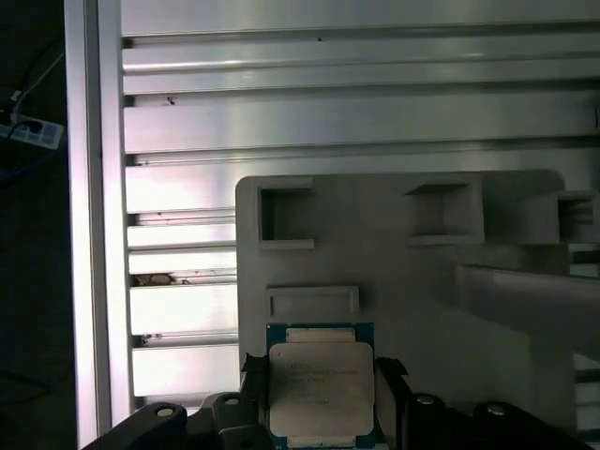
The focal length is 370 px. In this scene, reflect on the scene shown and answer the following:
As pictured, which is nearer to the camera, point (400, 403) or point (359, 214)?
point (400, 403)

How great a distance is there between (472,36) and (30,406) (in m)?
1.33

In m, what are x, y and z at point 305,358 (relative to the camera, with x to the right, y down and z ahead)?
(0.003, 0.052, 0.151)

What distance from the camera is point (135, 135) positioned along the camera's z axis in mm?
245

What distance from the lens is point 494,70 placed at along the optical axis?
0.823 feet

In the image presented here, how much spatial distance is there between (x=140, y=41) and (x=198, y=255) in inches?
5.90

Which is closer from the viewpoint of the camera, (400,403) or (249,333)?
(400,403)

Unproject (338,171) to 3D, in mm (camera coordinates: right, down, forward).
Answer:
(27, -39, 247)

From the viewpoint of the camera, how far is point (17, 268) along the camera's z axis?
1.03 metres

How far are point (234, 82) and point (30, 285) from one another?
1.09 metres

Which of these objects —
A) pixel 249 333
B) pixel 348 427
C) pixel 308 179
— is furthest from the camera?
pixel 249 333

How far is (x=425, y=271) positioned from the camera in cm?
23.9

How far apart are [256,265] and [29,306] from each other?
1.10m

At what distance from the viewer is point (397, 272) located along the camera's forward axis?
23.9 cm

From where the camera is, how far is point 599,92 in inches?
9.91

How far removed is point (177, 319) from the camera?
0.794 ft

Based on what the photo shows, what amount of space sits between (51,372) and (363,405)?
1.19m

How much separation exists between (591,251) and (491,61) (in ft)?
0.48

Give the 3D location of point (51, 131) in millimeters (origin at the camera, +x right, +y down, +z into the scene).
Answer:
(-694, -277, 1031)

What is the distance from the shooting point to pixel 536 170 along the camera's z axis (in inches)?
9.62

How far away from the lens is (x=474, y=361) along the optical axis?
23.9cm

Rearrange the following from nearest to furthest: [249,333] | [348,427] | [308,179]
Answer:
[348,427], [308,179], [249,333]
